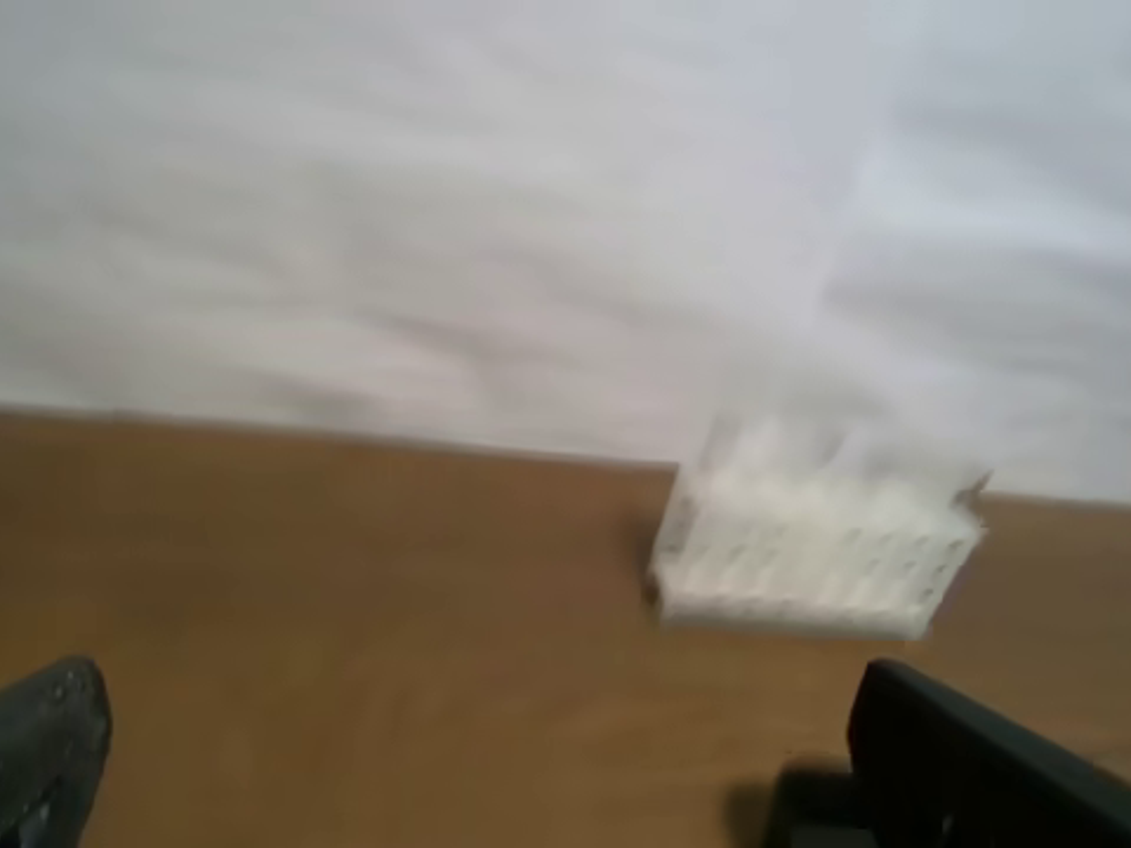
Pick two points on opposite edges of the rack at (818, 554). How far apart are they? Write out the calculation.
Actual size ~ 19.2 cm
Edge pixels: (664, 514), (981, 537)
Apparent size = sqrt((981 - 664)**2 + (537 - 514)**2) = 318 px
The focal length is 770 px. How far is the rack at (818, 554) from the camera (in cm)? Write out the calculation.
Distance = focal length * actual size / apparent size = 770 * 19.2 / 318 = 46.5 cm
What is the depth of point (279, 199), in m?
0.531
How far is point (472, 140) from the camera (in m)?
0.514
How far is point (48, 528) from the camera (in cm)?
50.3
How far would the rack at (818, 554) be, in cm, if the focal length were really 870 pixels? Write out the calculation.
Distance = focal length * actual size / apparent size = 870 * 19.2 / 318 = 52.5 cm
